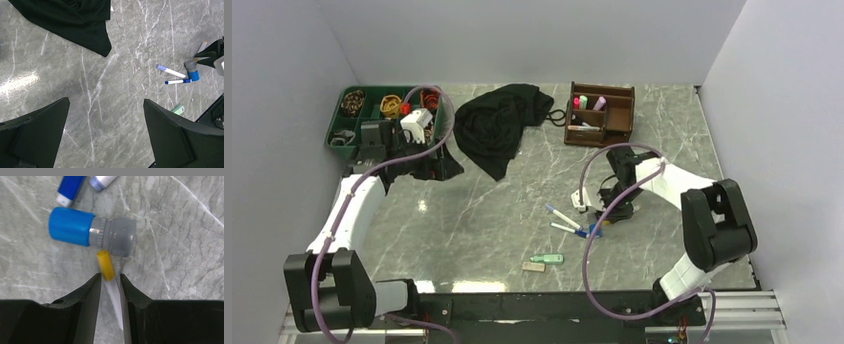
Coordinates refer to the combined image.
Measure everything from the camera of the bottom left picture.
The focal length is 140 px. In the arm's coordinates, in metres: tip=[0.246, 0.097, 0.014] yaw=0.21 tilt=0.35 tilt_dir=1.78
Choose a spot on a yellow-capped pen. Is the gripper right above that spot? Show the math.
Yellow-capped pen: at (105, 265)
Spot straight below the gripper: (109, 276)
Offset right in the picture ≈ -0.003 m
Offset up in the picture ≈ 0.018 m
Picture right, in the arm's axes = (cos(yaw), sin(yaw)) = (cos(0.21), sin(0.21)) = (0.978, 0.208)
Picture up, in the arm's axes = (-sin(yaw), cos(yaw)) = (-0.208, 0.978)
Move = offset right × picture right + offset up × picture up = -0.003 × (0.978, 0.208) + 0.018 × (-0.208, 0.978) = (-0.007, 0.017) m
New position = tip + move = (0.246, 0.097) + (-0.007, 0.017) = (0.239, 0.114) m
Distance to move = √((-0.007)² + 0.017²) = 0.018 m
Lined up (within 0.02 m)? 0.018 < 0.02, so yes
